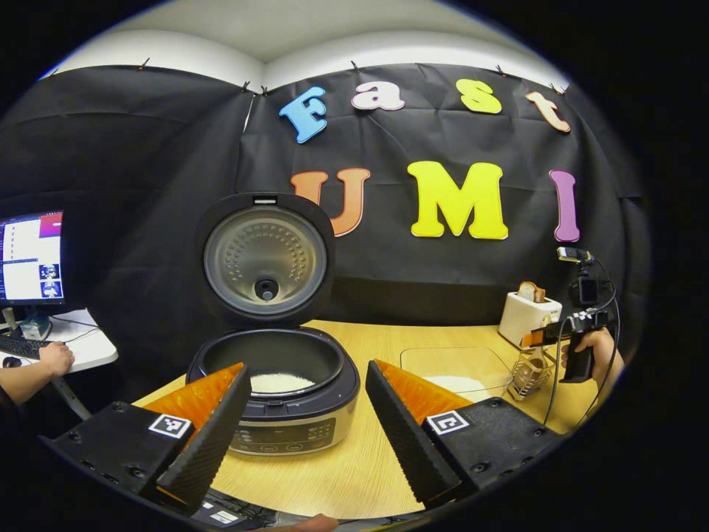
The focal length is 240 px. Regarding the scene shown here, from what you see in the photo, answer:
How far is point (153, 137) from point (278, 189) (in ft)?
2.02

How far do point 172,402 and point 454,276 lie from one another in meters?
0.77

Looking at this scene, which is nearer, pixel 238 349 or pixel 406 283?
pixel 238 349

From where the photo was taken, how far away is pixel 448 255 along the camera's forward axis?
0.71 metres

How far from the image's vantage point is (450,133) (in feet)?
2.13

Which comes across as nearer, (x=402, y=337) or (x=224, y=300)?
(x=224, y=300)

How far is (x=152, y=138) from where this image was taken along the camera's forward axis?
0.52 meters

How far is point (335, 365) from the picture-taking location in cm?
27.9

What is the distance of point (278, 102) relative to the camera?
2.847 feet

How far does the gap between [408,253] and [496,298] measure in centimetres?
35.8

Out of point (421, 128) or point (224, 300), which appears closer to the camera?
point (224, 300)

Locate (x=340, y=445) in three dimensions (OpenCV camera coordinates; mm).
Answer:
(-3, 287, 241)

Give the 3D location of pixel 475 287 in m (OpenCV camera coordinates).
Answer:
(0.404, 0.079, 0.704)

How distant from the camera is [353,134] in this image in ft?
2.58

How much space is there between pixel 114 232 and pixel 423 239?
3.572 feet

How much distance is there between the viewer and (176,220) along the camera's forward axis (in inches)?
27.57

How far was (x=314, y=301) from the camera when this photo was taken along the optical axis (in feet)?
1.23

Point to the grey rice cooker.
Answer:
(275, 391)
